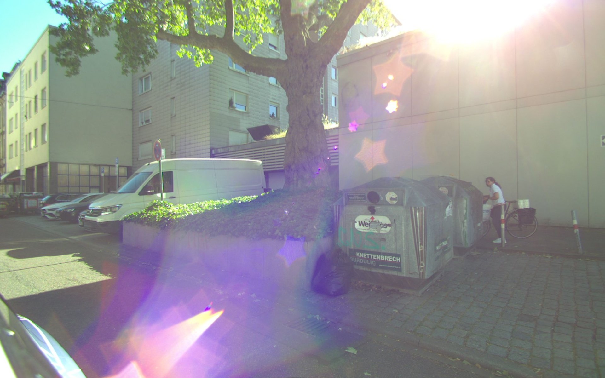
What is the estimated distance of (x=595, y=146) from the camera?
8.75 m

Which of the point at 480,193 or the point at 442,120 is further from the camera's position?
the point at 442,120

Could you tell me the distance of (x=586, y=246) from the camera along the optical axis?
6728mm

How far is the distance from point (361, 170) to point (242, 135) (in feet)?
39.1

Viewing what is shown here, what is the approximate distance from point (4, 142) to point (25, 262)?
43117mm

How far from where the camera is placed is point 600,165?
8.68m

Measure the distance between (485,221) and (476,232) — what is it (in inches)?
32.5

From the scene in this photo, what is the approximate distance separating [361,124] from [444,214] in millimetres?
9340

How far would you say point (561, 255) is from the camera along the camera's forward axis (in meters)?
6.24

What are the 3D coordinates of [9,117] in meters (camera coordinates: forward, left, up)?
(34.87, 31.94, 7.57)

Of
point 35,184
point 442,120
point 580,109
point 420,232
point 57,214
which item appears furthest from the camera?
point 35,184

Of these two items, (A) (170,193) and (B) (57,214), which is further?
(B) (57,214)

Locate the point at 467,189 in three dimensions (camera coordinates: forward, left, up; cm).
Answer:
(619, -333, -3)

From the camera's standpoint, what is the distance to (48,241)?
10.4m

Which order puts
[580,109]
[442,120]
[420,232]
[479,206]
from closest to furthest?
[420,232]
[479,206]
[580,109]
[442,120]

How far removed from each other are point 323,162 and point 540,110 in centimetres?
673

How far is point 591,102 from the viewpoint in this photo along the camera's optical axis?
28.9 ft

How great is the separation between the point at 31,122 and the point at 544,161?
3613 cm

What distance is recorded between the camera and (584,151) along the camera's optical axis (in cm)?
888

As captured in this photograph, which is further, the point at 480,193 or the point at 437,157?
the point at 437,157

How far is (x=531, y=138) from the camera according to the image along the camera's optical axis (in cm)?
967

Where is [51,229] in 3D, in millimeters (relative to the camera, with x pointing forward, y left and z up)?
(13748, 10769, -1753)

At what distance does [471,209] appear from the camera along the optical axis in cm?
606
